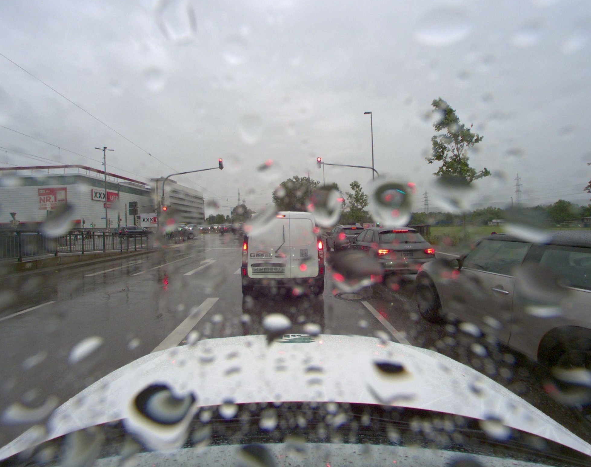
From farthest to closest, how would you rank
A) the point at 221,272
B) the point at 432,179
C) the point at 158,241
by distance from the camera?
1. the point at 432,179
2. the point at 158,241
3. the point at 221,272

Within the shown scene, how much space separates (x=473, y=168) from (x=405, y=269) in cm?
1163

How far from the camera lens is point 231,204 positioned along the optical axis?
5844 mm

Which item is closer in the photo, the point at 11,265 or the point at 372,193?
the point at 11,265

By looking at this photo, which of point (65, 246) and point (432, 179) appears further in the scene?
point (432, 179)

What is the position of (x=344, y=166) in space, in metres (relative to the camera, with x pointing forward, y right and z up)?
(23.35, 3.89, 5.32)

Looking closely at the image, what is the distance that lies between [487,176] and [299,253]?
1384cm

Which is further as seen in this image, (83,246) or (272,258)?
(83,246)

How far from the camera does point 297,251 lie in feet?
19.4

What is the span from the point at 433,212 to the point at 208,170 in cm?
1751

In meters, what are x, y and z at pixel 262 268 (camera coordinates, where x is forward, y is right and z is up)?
(5.89, -0.67, -0.68)

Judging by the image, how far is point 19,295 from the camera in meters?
8.90

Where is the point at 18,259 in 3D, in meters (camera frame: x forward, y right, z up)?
(9.44, -9.12, -0.85)

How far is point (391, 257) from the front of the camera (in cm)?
741

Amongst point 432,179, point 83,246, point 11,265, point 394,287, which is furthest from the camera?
point 432,179

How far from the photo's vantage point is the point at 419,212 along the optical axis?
22488mm

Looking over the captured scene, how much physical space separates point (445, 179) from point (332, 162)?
8.66m

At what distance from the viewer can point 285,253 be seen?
19.3 ft

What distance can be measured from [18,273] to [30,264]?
0.74 m

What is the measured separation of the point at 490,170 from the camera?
1511cm

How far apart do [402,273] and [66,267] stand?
36.7ft

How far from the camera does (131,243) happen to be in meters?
15.8

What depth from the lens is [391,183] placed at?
2298 centimetres
